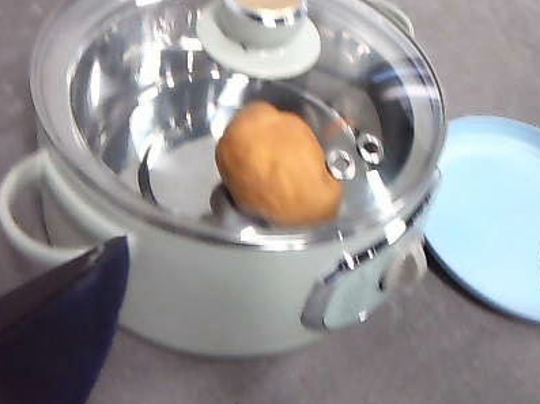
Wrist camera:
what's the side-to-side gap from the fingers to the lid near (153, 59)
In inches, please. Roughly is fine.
left by 5
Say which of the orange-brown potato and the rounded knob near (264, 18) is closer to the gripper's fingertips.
rounded knob
